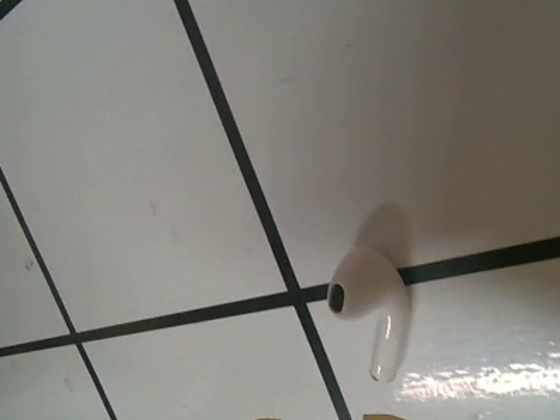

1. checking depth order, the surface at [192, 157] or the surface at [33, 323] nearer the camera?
The surface at [192, 157]
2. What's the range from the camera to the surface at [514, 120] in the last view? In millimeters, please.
97 millimetres
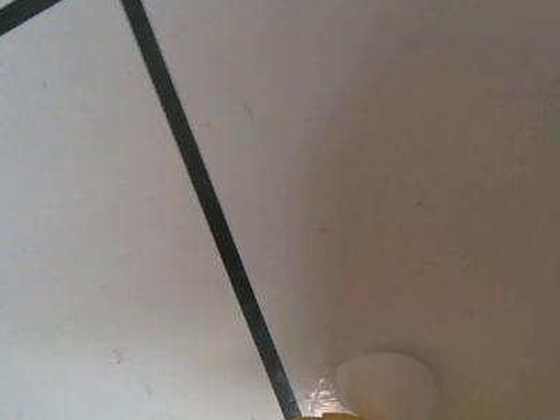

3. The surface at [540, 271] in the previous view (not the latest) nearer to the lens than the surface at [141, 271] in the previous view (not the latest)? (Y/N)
Y
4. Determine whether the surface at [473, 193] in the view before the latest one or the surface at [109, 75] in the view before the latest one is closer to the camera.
The surface at [473, 193] in the view before the latest one
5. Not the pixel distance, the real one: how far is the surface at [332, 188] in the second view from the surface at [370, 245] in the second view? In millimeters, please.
11 millimetres
